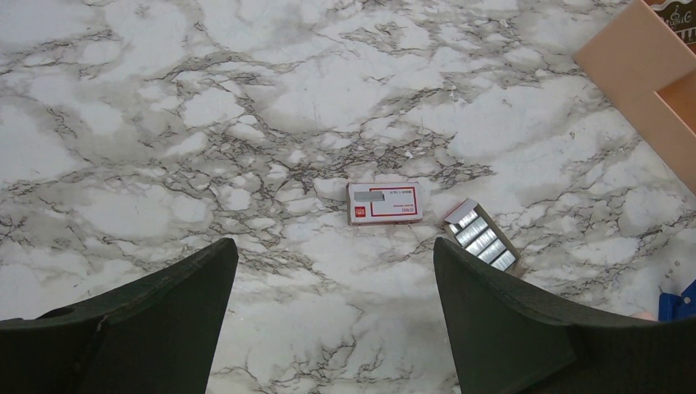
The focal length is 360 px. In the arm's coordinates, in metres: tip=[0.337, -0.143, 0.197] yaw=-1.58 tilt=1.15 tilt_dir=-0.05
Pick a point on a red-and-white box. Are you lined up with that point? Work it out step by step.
Red-and-white box: pixel (382, 203)
Going straight down, the gripper lands at: (321, 275)
Offset right in the picture ≈ 0.054 m
Offset up in the picture ≈ 0.065 m
Picture right, in the arm's axes = (cos(yaw), sin(yaw)) = (cos(-1.58), sin(-1.58)) = (-0.009, -1.000)
Picture up, in the arm's axes = (-sin(yaw), cos(yaw)) = (1.000, -0.009)
Move = offset right × picture right + offset up × picture up = 0.054 × (-0.009, -1.000) + 0.065 × (1.000, -0.009) = (0.065, -0.055) m
Goal = tip + move = (0.337, -0.143) + (0.065, -0.055) = (0.402, -0.198) m
Distance to move = √(0.065² + (-0.055)²) = 0.085 m
Lined up (within 0.02 m)? 0.085 ≥ 0.02, so no
